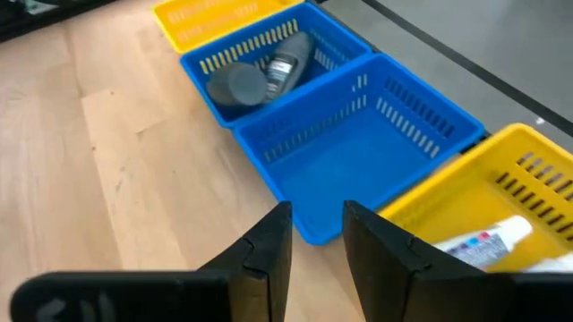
nearest pick (the spot at (175, 209), the white tube seen at (483, 241)) ... The white tube seen at (483, 241)
est. distance the white tube seen at (483, 241) to the spot at (289, 120) ... 16.9 cm
nearer to lens (the spot at (409, 190) / the spot at (209, 51)) ... The spot at (409, 190)
the spot at (400, 155) behind the spot at (489, 246) (depth) ... 6.9 cm
